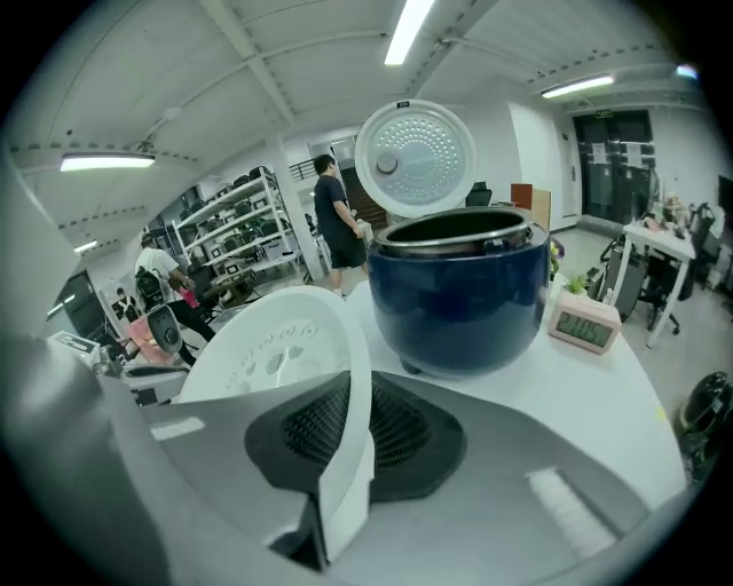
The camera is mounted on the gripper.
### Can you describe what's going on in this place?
This looks like a bright indoor workspace with strip lights, shelves and desks. In the foreground, a dark blue cooker with its lid open stands on a white table near a small pink digital clock. A few people are in the background, including one in dark clothes standing behind the table.

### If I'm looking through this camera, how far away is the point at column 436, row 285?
0.161m

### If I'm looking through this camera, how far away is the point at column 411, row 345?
0.213m

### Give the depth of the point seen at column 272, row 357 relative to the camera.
0.168m

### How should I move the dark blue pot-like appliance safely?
Make sure it is unplugged and cool, close its lid, then lift it level with a firm hold on both sides.

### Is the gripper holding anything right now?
Yes, it appears to be holding a white, rounded plastic piece with holes in it between its dark ridged fingers.

